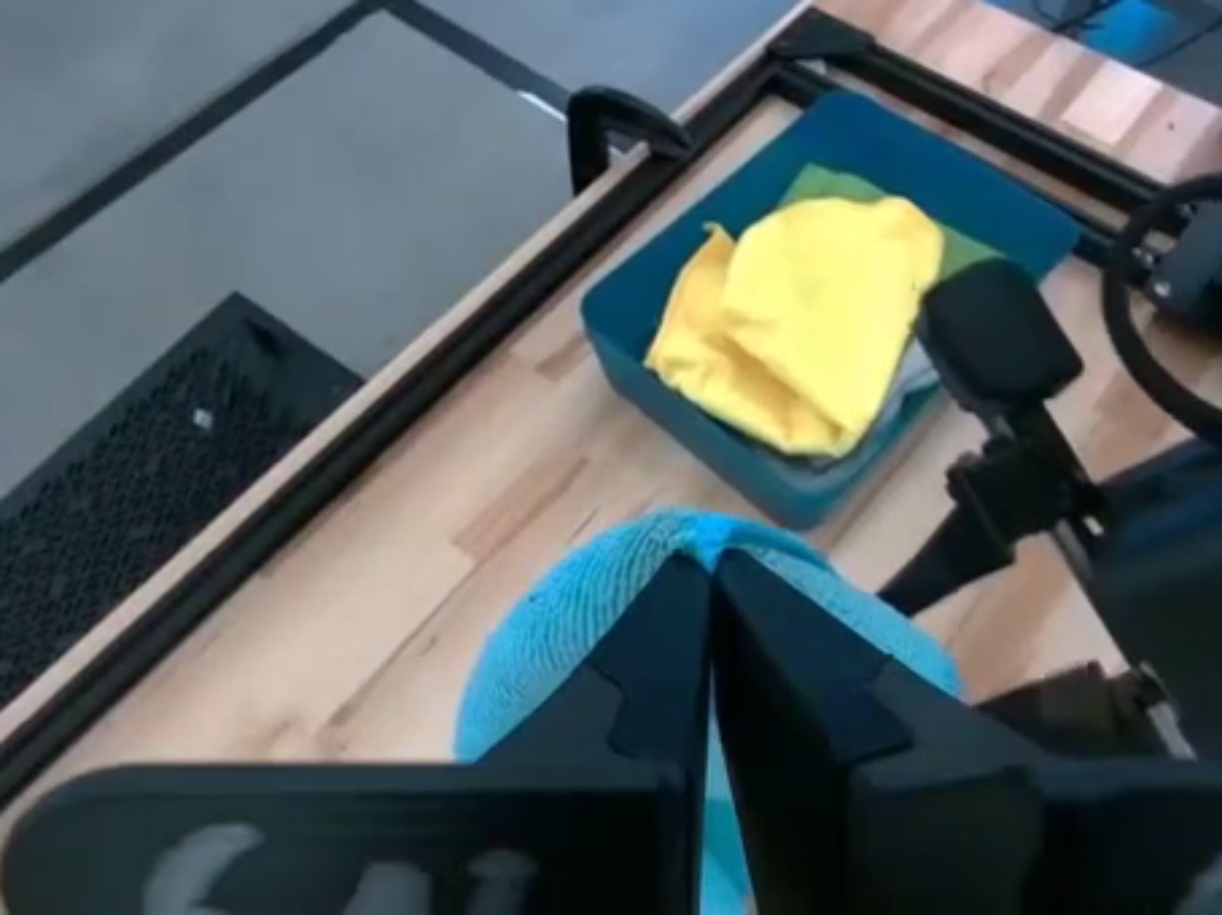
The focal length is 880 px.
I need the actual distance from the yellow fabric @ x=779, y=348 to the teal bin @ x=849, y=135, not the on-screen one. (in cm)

22 centimeters

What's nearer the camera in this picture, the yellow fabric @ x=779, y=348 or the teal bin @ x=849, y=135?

the yellow fabric

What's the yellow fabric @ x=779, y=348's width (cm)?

14 centimeters

